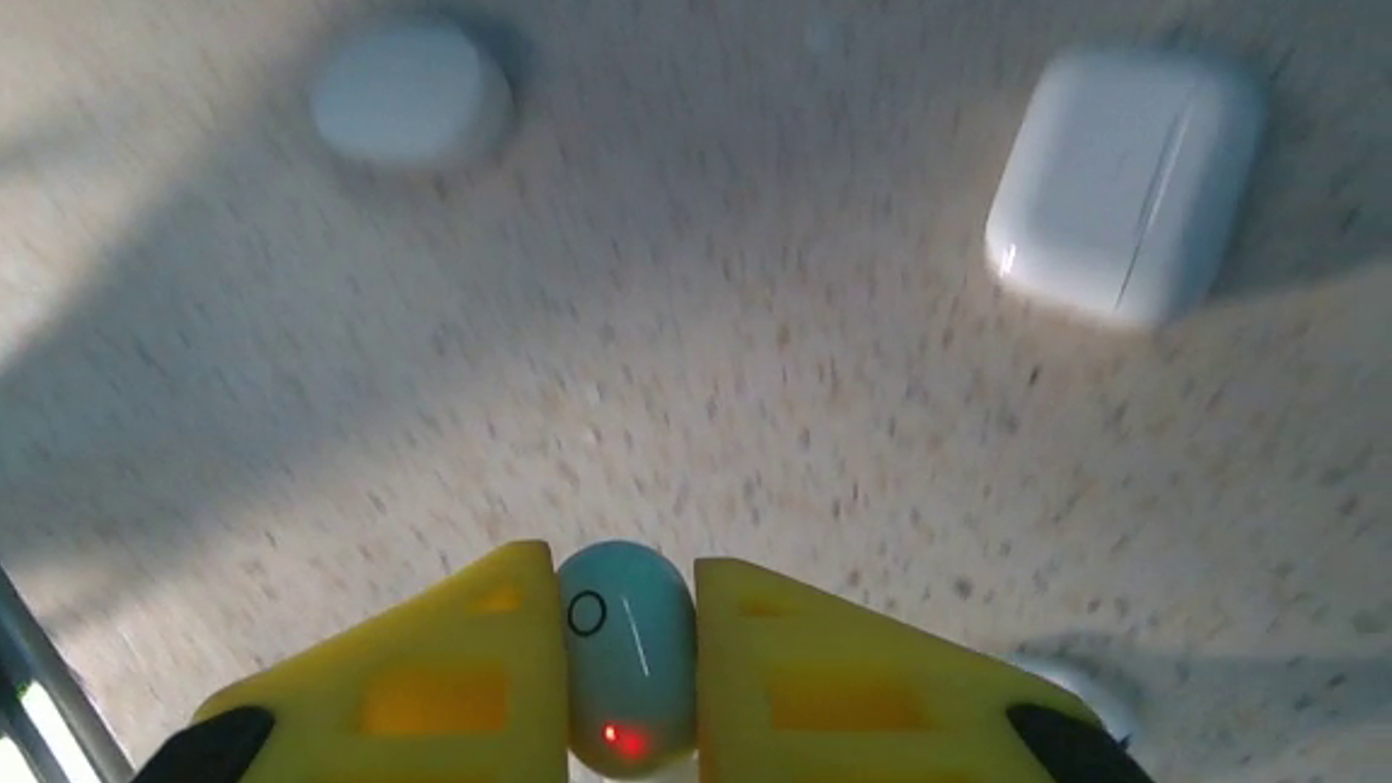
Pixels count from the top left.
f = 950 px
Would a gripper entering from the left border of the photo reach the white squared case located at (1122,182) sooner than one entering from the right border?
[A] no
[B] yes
A
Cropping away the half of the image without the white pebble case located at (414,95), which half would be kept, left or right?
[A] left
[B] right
A
